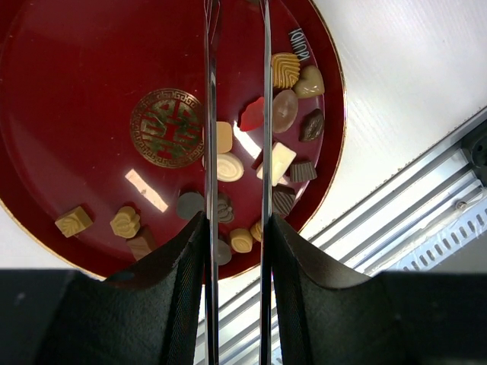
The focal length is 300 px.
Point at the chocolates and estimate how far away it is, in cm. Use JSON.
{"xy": [285, 70], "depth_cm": 24.2}
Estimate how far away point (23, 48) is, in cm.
23.2
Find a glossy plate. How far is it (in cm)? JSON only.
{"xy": [75, 91], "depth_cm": 24.6}
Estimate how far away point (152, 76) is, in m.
0.25
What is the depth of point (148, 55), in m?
0.24
